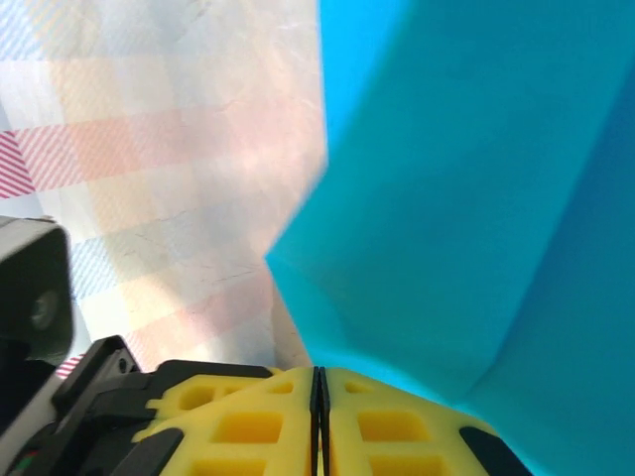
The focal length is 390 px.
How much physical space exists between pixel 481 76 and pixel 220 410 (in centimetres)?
7.2

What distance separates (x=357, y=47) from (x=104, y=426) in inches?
4.85

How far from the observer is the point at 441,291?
0.08 m

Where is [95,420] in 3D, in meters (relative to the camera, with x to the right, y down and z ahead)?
(-0.064, 0.053, 0.113)

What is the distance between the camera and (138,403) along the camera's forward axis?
0.12m

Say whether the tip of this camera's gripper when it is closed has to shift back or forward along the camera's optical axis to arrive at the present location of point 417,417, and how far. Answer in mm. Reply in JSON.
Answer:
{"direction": "back", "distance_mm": 27}

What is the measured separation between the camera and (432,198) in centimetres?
7.7

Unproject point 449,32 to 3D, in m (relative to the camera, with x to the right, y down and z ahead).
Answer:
(0.023, -0.035, 0.065)

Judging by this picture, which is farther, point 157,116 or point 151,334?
point 151,334

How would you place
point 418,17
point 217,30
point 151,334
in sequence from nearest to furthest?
point 418,17 → point 217,30 → point 151,334

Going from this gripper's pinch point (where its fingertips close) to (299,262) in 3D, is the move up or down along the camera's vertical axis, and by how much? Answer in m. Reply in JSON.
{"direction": "up", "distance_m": 0.028}

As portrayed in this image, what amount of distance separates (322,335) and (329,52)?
79mm

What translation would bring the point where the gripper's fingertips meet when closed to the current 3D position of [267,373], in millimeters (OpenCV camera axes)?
(-17, 10, 38)

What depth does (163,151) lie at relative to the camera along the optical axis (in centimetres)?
16.7

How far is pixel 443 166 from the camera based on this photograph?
0.242 feet

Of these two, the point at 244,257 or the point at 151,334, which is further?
the point at 151,334

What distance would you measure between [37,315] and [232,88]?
82 millimetres

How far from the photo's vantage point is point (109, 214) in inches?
10.54

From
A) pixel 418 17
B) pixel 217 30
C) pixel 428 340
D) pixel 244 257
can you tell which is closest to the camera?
pixel 418 17

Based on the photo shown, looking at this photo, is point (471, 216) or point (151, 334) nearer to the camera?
point (471, 216)

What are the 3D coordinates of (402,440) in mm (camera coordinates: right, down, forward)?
(16, 36, 70)

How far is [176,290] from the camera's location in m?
0.21

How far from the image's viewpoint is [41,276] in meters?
0.10

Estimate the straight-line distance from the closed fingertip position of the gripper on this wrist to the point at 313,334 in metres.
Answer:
0.03

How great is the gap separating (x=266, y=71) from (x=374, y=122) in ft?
0.12

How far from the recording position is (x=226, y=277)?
0.16 meters

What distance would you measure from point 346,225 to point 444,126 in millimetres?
35
